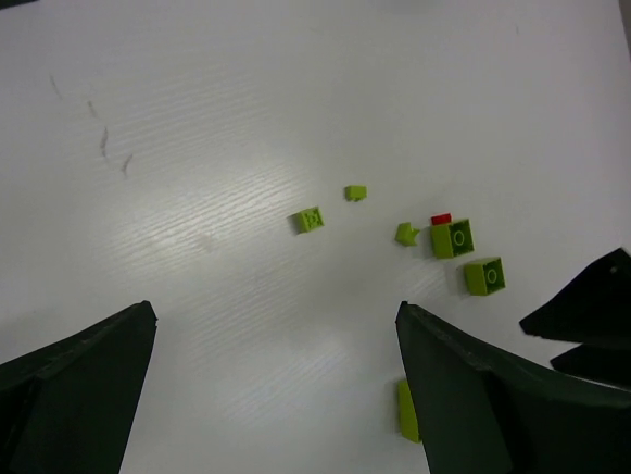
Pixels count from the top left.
Q: Can you confirm whether the green brick seen at (486, 279) is wider than 8.5 cm?
A: nope
Q: In image coordinates, is the tiny red plastic lego brick seen at (437, 220) located right or left of the small square yellow-green lego brick seen at (308, 217)?
A: right
Q: Left or right: which way does the small square yellow-green lego brick seen at (308, 217) travel to reach the green brick seen at (486, 279) in this shot?
A: right
